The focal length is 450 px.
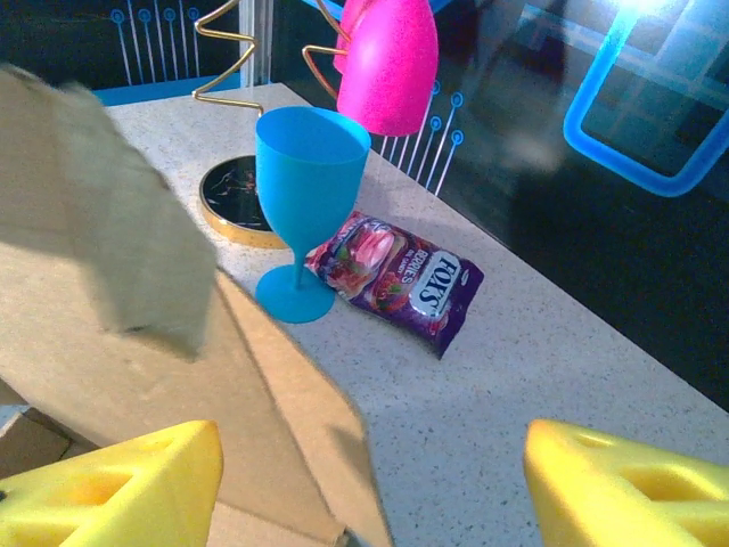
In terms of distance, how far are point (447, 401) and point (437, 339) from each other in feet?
0.184

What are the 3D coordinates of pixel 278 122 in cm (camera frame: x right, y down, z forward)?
(-6.5, -11.5, 32.8)

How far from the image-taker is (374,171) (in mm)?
615

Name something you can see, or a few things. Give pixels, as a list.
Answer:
- pink glass (390,63)

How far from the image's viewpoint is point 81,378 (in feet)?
0.590

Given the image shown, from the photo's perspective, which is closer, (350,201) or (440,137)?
(350,201)

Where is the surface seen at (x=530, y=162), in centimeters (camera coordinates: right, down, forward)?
(17.9, -12.6, 48.4)

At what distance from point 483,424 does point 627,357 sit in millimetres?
192

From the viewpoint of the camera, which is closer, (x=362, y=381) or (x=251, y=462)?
(x=251, y=462)

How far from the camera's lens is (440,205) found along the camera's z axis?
0.584 metres

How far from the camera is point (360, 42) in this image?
0.363 m

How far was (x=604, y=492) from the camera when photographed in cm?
6.4

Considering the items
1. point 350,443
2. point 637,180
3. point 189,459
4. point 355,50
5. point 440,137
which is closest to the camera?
point 189,459

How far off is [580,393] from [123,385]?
0.379m

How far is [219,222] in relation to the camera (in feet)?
1.506

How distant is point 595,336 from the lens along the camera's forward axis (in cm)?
46.2

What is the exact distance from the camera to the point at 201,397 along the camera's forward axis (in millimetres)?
137

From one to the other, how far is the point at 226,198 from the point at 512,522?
39.9cm
